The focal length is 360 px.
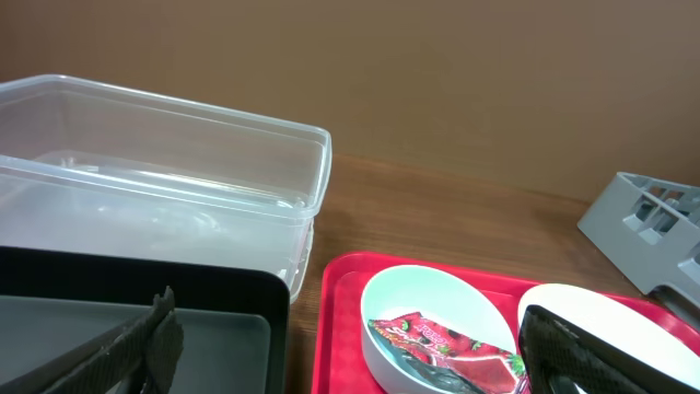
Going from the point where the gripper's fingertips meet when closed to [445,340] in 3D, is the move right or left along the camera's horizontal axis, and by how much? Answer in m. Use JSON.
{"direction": "right", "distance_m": 0.076}

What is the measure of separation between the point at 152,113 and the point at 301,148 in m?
0.173

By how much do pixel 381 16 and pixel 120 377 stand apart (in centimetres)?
54.8

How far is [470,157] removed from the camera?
0.634 metres

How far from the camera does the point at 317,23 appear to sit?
52.3 centimetres

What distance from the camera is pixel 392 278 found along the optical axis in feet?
1.023

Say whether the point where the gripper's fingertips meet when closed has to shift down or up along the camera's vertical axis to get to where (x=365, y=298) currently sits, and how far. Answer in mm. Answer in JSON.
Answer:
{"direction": "down", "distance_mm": 45}

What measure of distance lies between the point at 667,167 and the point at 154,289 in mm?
834

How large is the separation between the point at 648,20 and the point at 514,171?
287 millimetres

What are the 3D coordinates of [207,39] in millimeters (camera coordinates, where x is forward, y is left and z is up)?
(535, 218, 240)

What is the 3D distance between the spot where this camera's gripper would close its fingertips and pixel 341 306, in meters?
0.237

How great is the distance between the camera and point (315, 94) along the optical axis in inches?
22.75

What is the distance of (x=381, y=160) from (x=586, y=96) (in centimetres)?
35.4

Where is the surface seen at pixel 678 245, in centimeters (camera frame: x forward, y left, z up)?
(42.1, -39.3, -5.7)

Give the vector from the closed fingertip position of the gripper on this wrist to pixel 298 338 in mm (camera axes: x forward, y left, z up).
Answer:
(192, 42, -80)

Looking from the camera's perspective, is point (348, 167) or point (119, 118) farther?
point (348, 167)

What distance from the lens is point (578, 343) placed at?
0.071 m

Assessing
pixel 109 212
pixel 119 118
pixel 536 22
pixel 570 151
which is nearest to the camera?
pixel 109 212

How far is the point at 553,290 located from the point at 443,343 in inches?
6.95

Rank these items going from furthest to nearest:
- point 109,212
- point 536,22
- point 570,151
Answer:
point 570,151 > point 536,22 > point 109,212

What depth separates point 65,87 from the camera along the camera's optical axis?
387mm

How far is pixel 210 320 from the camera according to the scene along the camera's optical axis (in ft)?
0.931

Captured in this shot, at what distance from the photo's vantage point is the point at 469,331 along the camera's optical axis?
0.306 m

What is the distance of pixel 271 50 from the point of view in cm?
54.3

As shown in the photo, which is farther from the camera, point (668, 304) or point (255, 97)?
point (255, 97)

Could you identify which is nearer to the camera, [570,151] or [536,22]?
[536,22]

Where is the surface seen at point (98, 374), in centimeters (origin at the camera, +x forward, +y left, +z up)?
(6.6, 4.7, -3.3)
